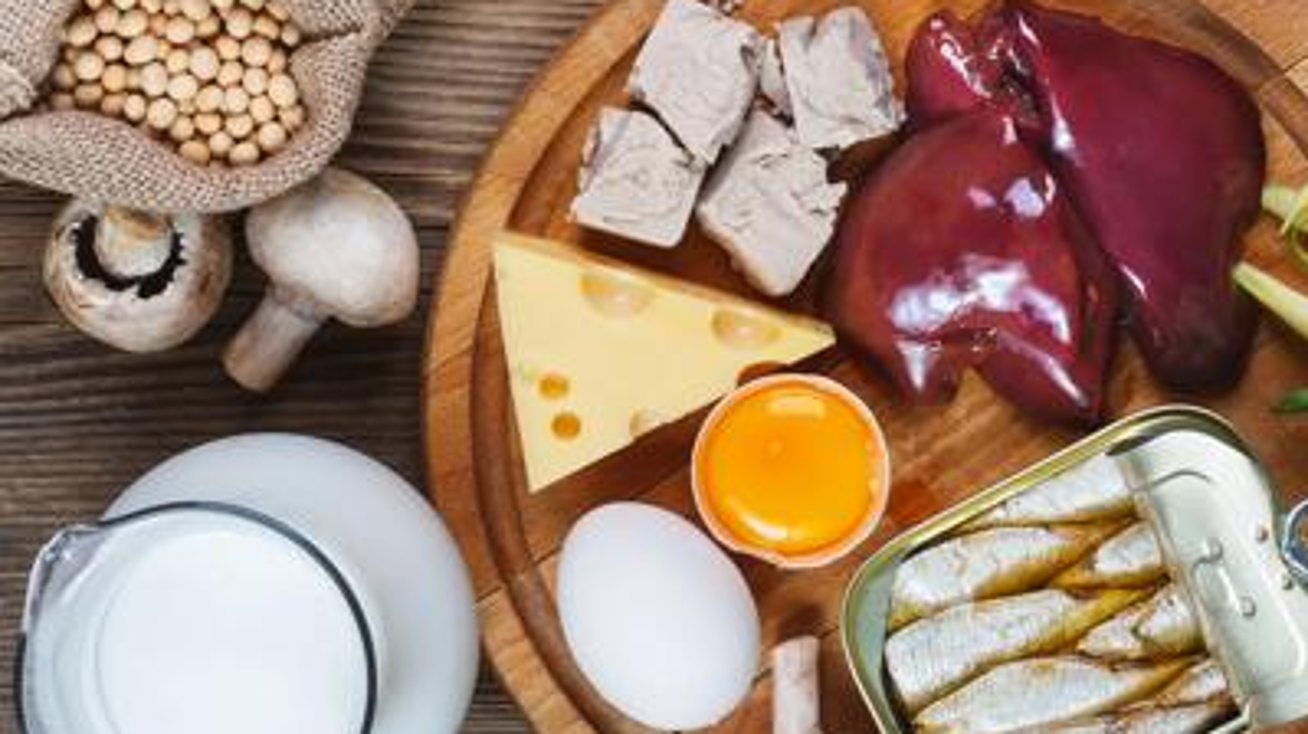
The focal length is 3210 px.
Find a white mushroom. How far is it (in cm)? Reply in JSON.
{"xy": [322, 270], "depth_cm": 71.5}
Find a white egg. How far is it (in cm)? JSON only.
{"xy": [657, 617], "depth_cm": 69.5}
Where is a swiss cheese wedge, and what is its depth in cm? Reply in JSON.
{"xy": [621, 348], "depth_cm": 73.2}
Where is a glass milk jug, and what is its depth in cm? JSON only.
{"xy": [214, 683], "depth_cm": 62.2}
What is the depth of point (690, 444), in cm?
74.5
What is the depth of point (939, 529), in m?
0.723
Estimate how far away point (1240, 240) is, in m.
0.747
